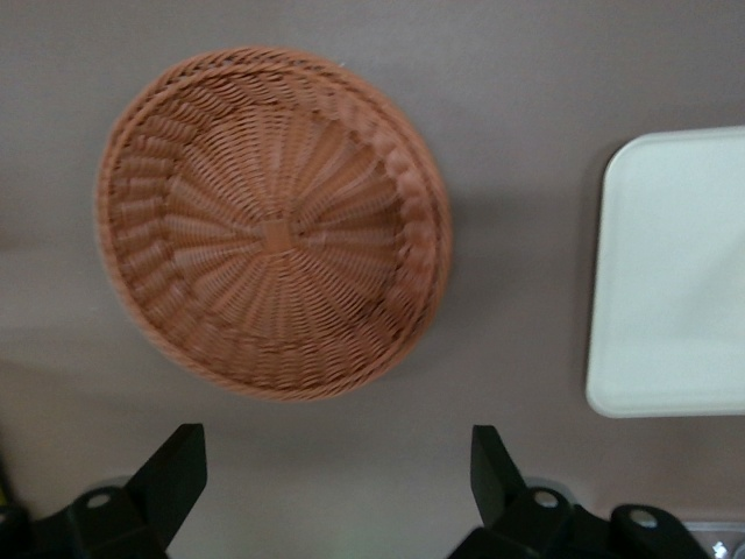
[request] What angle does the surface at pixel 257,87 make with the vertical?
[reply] 23 degrees.
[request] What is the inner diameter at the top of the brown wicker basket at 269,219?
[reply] 27.2 cm.
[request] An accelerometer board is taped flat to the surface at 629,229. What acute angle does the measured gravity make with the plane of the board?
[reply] 89 degrees.
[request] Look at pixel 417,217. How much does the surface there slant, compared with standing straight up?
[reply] 29 degrees.
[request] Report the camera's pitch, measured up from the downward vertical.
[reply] 20 degrees.
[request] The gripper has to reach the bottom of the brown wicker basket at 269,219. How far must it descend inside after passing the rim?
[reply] 4.4 cm.
